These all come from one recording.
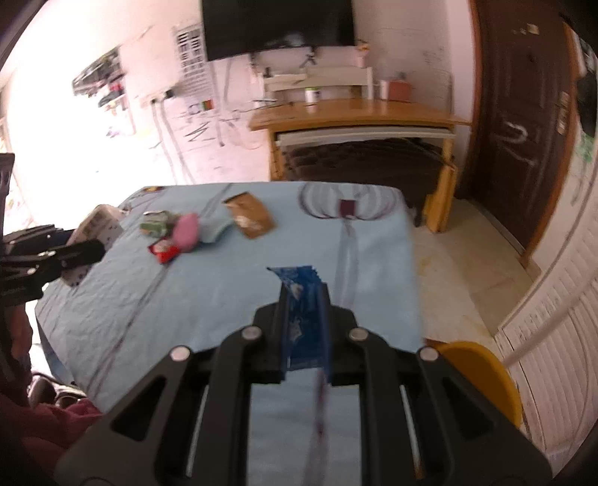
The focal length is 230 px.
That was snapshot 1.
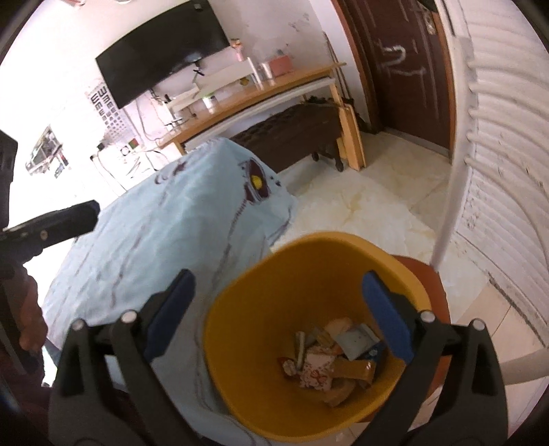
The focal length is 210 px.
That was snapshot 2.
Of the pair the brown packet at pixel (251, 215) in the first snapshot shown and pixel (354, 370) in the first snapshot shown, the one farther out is the brown packet at pixel (251, 215) in the first snapshot shown.
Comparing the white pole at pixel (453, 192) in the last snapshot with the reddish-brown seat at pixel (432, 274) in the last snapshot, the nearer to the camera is the white pole.
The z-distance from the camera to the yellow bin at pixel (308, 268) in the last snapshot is 28.4 cm.
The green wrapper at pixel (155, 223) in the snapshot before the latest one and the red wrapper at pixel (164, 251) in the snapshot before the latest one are 7.7 cm apart.
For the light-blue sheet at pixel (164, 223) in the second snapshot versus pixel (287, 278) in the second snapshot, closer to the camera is the light-blue sheet at pixel (164, 223) in the second snapshot.
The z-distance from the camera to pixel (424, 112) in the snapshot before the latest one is 104.1 cm.
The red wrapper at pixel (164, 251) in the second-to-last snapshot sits 24.8 cm from the camera.
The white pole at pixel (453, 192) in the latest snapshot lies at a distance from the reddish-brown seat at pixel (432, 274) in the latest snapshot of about 19.9 cm.
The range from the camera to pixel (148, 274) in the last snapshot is 14.6 cm.
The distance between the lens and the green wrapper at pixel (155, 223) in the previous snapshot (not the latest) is 29.3 cm.
